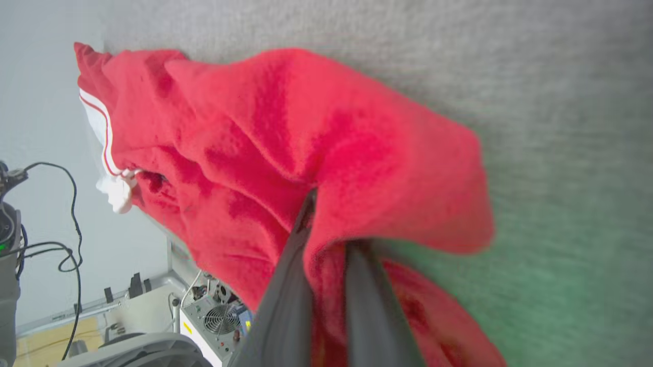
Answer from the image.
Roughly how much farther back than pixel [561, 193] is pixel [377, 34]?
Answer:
2.3 cm
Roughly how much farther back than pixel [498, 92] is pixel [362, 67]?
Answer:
2.3 cm
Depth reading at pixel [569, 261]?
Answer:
7.2 cm
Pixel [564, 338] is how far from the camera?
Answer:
7.4 cm
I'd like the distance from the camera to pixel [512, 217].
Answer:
7.9 cm
